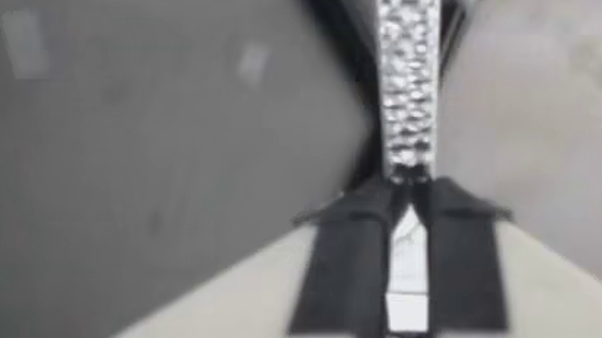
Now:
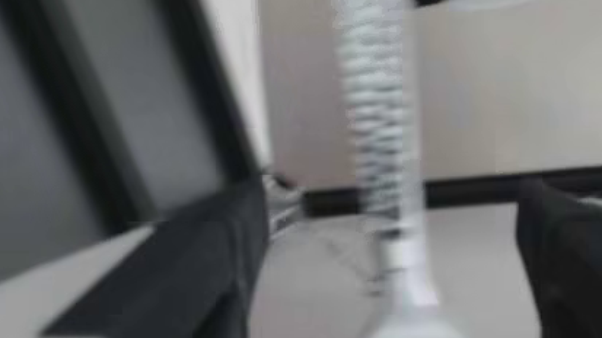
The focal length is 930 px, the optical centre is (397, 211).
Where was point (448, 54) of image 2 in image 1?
out of view
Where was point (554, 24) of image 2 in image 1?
out of view
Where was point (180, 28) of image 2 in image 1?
out of view
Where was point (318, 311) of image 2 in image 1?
[525, 79]
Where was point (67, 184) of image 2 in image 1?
out of view
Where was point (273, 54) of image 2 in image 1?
out of view
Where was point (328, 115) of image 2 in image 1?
out of view
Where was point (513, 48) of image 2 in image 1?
out of view
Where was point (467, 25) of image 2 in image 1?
out of view
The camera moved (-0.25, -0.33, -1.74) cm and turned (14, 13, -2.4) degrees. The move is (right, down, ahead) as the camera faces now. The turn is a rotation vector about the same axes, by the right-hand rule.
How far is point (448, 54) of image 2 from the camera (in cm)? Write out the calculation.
Match in image 1: out of view, so can't triangulate
Depth ≈ 80.8 cm
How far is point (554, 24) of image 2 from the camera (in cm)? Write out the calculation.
Match in image 1: out of view, so can't triangulate
Depth ≈ 78.3 cm
